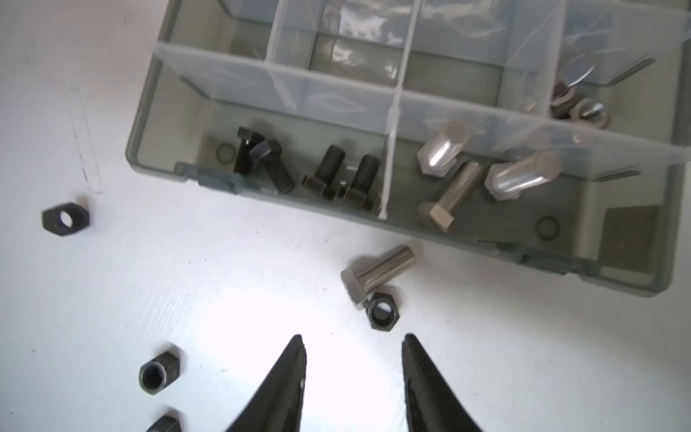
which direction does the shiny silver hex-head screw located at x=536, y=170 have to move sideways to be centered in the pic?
left
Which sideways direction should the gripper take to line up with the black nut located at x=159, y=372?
left
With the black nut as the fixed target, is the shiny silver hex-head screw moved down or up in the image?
down
